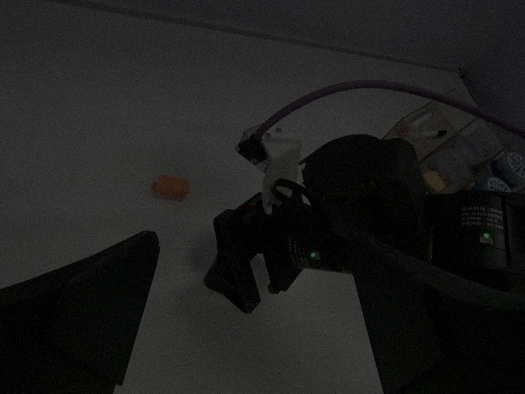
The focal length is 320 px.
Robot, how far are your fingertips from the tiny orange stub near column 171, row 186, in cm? 27.4 cm
